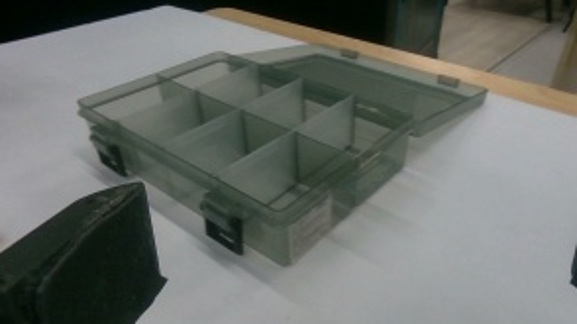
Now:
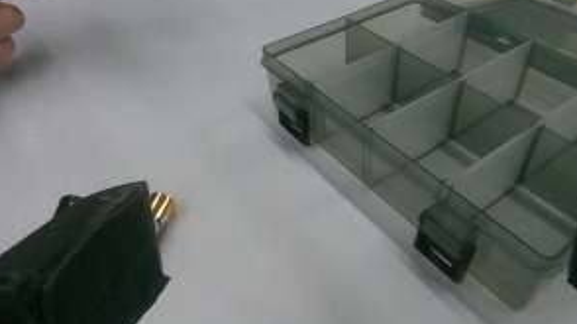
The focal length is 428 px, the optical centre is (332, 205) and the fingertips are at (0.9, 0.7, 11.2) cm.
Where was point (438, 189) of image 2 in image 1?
[209, 182]
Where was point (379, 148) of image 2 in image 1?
[170, 161]
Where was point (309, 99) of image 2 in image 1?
[117, 135]
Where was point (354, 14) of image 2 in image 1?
[166, 72]
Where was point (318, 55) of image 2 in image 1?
[134, 105]
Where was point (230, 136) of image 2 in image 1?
[55, 178]
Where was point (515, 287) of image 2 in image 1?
[278, 247]
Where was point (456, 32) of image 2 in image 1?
[250, 79]
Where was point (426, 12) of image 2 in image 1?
[232, 69]
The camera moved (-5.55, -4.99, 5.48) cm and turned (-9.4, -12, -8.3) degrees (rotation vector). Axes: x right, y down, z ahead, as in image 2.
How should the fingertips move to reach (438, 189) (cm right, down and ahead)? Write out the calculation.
Same point in image 1: (209, 182)
Lens distortion: small
Corrected for the turn = (209, 182) rotated by (9.4, 12, 8.3) degrees = (309, 101)
Disparity in x = 309 - 438 = -129 px
Pixels from centre = 309 - 332 = -23 px
Depth = (focal length * move right - pixels from centre * move ahead) / disparity = (428 * (-5.55) - (-23) * 5.48) / (-129) = (-2375.4 - (-126.04)) / (-129) = -2249.36 / (-129) = 17.4 cm
Right of the camera = (x - centre x) * depth / focal length = (438 - 332) * 17.4 / 428 = 4.3 cm
Down from the camera = (y - centre y) * depth / focal length = (189 - 205) * 17.4 / 428 = -0.7 cm
Offset = (right, down, depth) - fingertips = (4.3, -0.7, 17.4) - (0.9, 0.7, 11.2) = (3.4, -1.4, 6.2) cm
Is that point where the fingertips would close? no
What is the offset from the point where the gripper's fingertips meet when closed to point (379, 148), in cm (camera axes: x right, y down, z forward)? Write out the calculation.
Same point in image 1: (170, 161)
Lens distortion: small
Corrected for the turn = (170, 161) rotated by (9.4, 12, 8.3) degrees = (275, 76)
Disparity in x = 275 - 379 = -104 px
Pixels from centre = 275 - 332 = -57 px
Depth = (focal length * move right - pixels from centre * move ahead) / disparity = (428 * (-5.55) - (-57) * 5.48) / (-104) = (-2375.4 - (-312.36)) / (-104) = -2063.04 / (-104) = 19.8 cm
Right of the camera = (x - centre x) * depth / focal length = (379 - 332) * 19.8 / 428 = 2.2 cm
Down from the camera = (y - centre y) * depth / focal length = (148 - 205) * 19.8 / 428 = -2.6 cm
Offset = (right, down, depth) - fingertips = (2.2, -2.6, 19.8) - (0.9, 0.7, 11.2) = (1.3, -3.3, 8.6) cm
Is that point where the fingertips would close? no
